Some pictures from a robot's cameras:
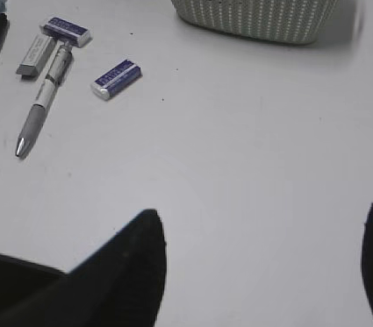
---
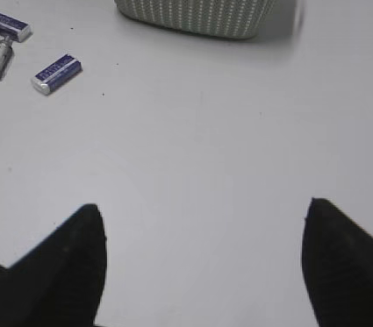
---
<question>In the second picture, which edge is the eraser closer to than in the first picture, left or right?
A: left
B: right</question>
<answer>A</answer>
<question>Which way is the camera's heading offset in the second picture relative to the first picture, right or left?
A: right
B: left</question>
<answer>A</answer>
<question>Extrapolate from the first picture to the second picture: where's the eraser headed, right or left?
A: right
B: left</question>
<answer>B</answer>
